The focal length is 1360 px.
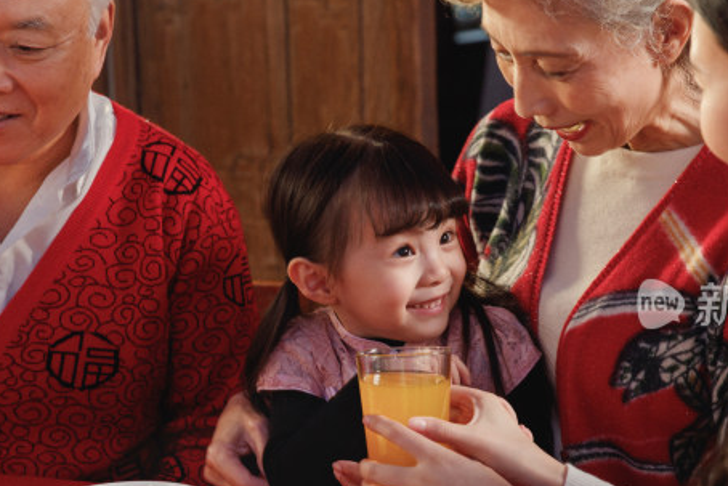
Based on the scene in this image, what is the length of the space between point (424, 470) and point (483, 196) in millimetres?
842

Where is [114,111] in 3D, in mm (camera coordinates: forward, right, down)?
(2260, -414, -218)

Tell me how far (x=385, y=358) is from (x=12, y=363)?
736mm

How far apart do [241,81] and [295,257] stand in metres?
1.62

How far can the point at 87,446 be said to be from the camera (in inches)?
83.0

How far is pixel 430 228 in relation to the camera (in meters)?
1.99

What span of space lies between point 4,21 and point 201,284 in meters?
0.51

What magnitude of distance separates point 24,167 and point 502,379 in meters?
0.83

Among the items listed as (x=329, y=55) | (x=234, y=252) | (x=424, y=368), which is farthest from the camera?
(x=329, y=55)

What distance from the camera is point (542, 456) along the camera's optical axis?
146cm

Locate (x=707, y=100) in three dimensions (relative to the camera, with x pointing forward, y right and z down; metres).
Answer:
(1.25, 0.31, -0.13)

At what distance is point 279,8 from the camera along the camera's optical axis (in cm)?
351

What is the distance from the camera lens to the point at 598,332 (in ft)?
6.14

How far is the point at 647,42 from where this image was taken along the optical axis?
5.99 feet

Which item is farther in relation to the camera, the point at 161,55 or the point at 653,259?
the point at 161,55

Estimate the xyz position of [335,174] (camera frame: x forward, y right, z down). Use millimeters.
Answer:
(1973, -41, -100)

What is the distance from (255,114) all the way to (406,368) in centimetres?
209

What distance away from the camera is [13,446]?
2090 millimetres

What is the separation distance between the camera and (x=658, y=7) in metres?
1.80

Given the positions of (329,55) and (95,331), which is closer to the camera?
(95,331)

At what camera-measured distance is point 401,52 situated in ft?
11.1

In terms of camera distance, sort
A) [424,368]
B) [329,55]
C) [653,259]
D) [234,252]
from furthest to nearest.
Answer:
[329,55]
[234,252]
[653,259]
[424,368]

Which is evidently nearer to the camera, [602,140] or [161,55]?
[602,140]
